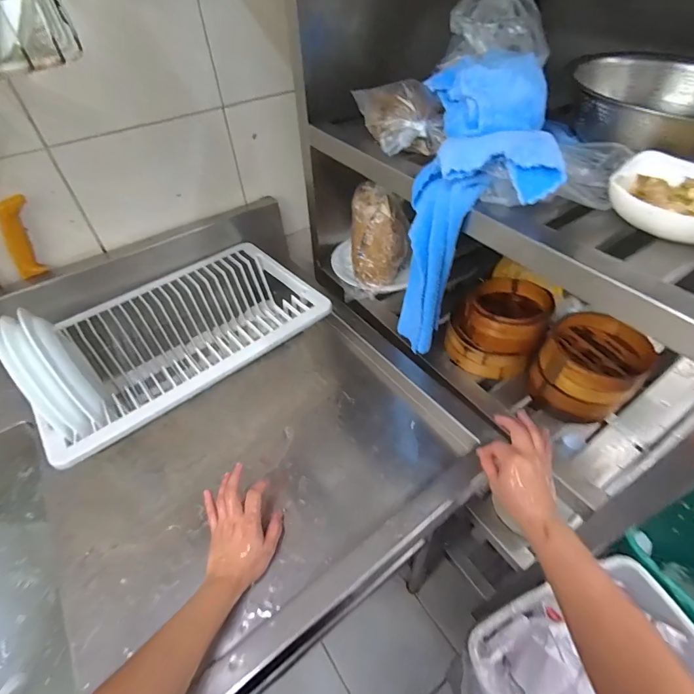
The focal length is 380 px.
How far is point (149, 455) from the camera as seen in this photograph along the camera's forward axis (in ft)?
2.166

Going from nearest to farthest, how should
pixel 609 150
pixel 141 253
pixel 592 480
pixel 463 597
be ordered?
pixel 609 150, pixel 592 480, pixel 141 253, pixel 463 597

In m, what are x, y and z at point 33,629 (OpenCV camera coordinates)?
(-0.458, 0.412, 0.561)

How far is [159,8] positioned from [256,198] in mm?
341

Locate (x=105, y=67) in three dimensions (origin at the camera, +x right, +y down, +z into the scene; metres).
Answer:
(-0.382, -0.442, 0.608)

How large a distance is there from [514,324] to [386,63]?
2.047 feet

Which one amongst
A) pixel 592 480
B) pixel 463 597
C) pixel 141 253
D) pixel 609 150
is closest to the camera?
pixel 609 150

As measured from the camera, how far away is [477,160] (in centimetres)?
45.5

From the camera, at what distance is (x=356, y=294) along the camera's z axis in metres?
0.876

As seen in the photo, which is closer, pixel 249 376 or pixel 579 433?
pixel 579 433

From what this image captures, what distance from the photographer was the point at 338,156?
744mm

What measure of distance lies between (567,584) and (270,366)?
58.8 cm

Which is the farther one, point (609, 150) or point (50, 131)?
point (50, 131)

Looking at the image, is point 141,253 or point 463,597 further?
point 463,597

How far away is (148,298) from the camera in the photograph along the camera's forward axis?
752mm

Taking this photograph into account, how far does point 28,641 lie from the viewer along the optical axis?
21.73 inches

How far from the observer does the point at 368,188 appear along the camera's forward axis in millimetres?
777

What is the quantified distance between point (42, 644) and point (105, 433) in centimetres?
32.2

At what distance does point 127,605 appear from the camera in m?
0.492

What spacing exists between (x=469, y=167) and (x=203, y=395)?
56.9 cm

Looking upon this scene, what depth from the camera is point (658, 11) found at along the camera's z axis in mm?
718

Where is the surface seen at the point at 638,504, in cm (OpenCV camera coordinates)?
(35.0, 18.9, 46.2)

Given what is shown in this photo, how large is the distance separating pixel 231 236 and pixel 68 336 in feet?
1.240
